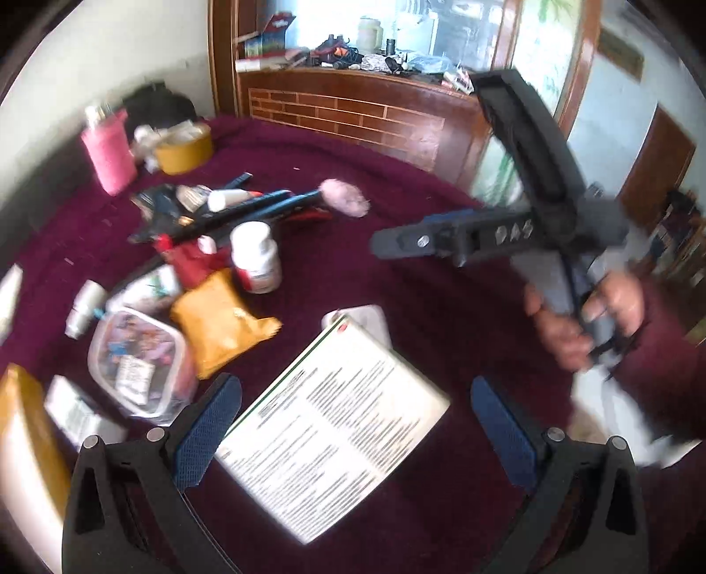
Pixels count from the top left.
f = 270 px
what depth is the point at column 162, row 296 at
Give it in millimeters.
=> 206 mm
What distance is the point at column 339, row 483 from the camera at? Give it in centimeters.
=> 15.7 cm
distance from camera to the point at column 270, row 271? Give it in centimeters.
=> 23.4 cm
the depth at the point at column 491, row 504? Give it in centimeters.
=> 14.8 cm
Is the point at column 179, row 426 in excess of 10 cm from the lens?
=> no
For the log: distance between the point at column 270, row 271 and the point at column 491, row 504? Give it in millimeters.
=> 277 mm
